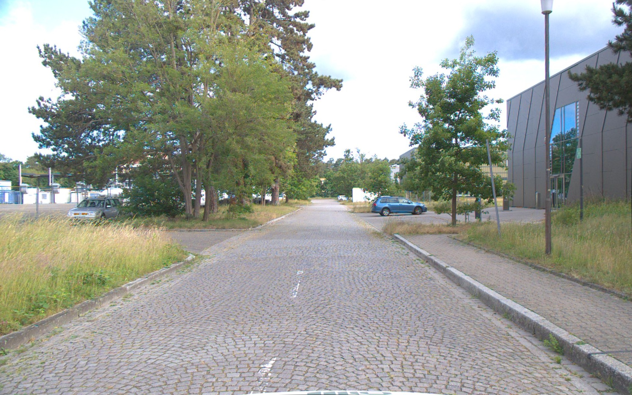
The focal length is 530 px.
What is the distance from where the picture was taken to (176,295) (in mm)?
8702

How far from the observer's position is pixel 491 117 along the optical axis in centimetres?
2043

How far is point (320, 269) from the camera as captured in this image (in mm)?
11258

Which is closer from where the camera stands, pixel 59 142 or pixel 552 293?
pixel 552 293

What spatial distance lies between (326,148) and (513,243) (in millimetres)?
58012

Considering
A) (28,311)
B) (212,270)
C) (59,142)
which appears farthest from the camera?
(59,142)

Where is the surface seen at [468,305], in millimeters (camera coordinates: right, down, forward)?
(2209, 1588, 7972)

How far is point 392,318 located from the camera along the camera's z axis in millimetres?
6750

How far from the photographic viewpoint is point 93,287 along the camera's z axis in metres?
8.48

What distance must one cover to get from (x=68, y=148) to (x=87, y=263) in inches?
984

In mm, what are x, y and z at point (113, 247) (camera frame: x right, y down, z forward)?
(-4024, 972, 10306)

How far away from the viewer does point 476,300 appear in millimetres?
8553

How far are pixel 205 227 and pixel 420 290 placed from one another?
1778 cm

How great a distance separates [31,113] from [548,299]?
1243 inches

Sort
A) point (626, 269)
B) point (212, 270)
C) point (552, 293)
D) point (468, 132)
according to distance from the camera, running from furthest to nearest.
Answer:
point (468, 132) > point (212, 270) > point (626, 269) > point (552, 293)

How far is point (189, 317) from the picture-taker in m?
6.96

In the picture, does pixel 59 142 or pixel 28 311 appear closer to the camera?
pixel 28 311

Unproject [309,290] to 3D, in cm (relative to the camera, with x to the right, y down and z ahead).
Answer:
(-20, 149, 861)

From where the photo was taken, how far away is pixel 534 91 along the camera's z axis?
148 feet

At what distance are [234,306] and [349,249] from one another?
27.0 feet

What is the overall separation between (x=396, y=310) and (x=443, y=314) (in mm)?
631

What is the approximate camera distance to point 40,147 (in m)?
33.0

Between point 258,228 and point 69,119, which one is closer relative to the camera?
point 258,228
